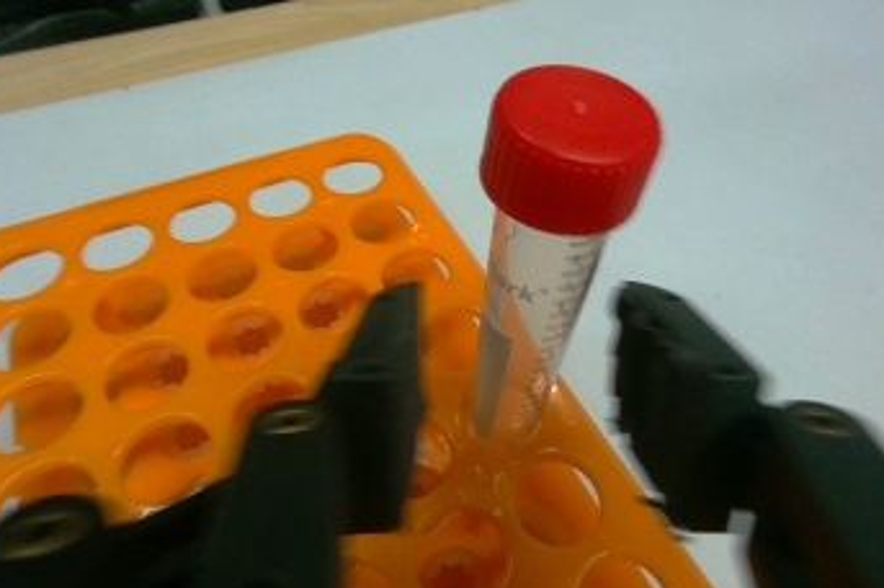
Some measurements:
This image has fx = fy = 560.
narrower than 4.3 cm, the red cap at (573, 125)?
a. No
b. Yes
b
